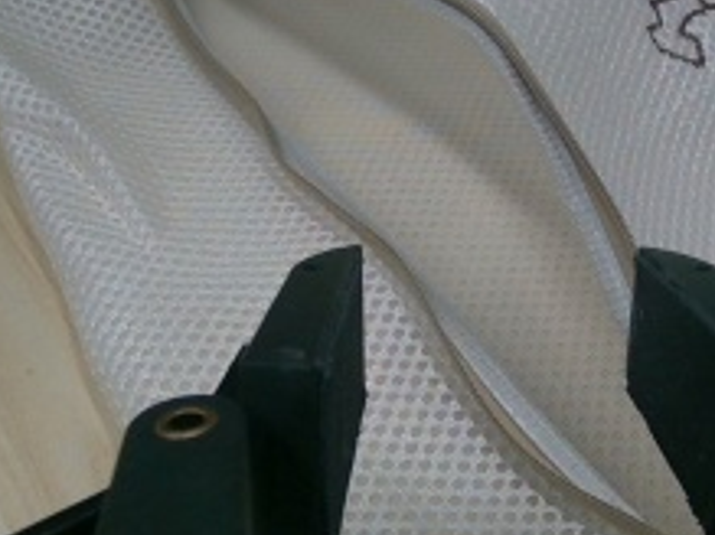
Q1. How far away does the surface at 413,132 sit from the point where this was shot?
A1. 22.3 centimeters

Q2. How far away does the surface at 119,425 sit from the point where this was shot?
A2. 16.6 centimeters

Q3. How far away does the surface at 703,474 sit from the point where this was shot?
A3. 7.6 centimeters

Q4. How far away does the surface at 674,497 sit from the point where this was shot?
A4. 14.8 centimeters

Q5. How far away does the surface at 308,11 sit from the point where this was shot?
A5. 23.9 centimeters

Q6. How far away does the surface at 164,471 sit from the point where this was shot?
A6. 6.5 centimeters

